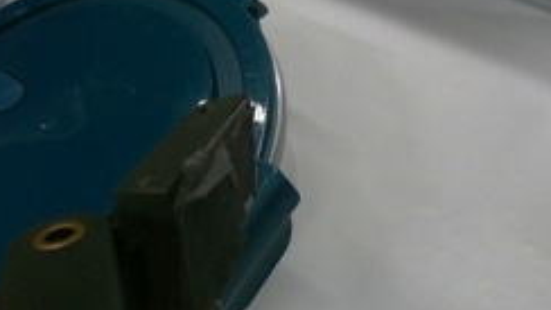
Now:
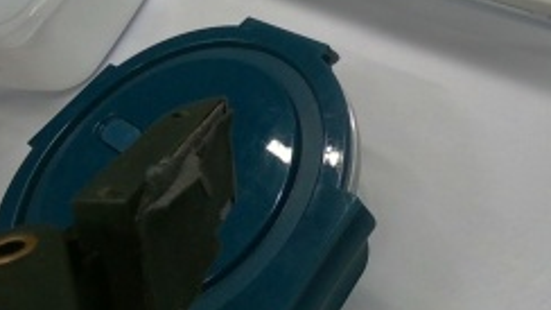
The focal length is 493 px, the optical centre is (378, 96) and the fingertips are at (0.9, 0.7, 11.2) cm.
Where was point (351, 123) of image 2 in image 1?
[276, 84]
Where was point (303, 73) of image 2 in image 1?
[224, 26]
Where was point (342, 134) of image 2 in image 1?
[265, 97]
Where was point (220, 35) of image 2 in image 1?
out of view
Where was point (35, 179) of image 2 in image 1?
out of view
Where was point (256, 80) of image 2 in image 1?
[168, 31]
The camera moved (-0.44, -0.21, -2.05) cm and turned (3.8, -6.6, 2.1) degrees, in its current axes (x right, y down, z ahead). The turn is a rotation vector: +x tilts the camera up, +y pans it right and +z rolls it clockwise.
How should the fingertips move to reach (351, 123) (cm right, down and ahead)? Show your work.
Same point in image 1: (276, 84)
Lens distortion: small
Corrected for the turn = (276, 84) rotated by (-3.8, 6.6, -2.1) degrees = (334, 119)
Parallax in x = 334 - 351 = -17 px
Pixels from centre = 334 - 378 = -44 px
Depth = (focal length · move right - pixels from centre · move ahead) / parallax = (493 · (-0.44) - (-44) · (-2.05)) / (-17) = (-216.92 - 90.2) / (-17) = -307.12 / (-17) = 18.1 cm
Right of the camera = (x - centre x) · depth / focal length = (351 - 378) · 18.1 / 493 = -1.0 cm
Down from the camera = (y - centre y) · depth / focal length = (123 - 96) · 18.1 / 493 = 1.0 cm
From the fingertips = (right, down, depth) - fingertips = (-1.0, 1.0, 18.1) - (0.9, 0.7, 11.2) = (-1.9, 0.3, 6.9) cm
Would closing now pinch that exact spot? no
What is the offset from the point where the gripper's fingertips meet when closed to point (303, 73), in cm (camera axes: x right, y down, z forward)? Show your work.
Same point in image 1: (224, 26)
Lens distortion: small
Corrected for the turn = (224, 26) rotated by (-3.8, 6.6, -2.1) degrees = (283, 65)
Parallax in x = 283 - 303 = -20 px
Pixels from centre = 283 - 378 = -95 px
Depth = (focal length · move right - pixels from centre · move ahead) / parallax = (493 · (-0.44) - (-95) · (-2.05)) / (-20) = (-216.92 - 194.75) / (-20) = -411.67 / (-20) = 20.6 cm
Right of the camera = (x - centre x) · depth / focal length = (303 - 378) · 20.6 / 493 = -3.1 cm
Down from the camera = (y - centre y) · depth / focal length = (73 - 96) · 20.6 / 493 = -1.0 cm
From the fingertips = (right, down, depth) - fingertips = (-3.1, -1.0, 20.6) - (0.9, 0.7, 11.2) = (-4.0, -1.7, 9.4) cm
Would closing now pinch that exact spot? no
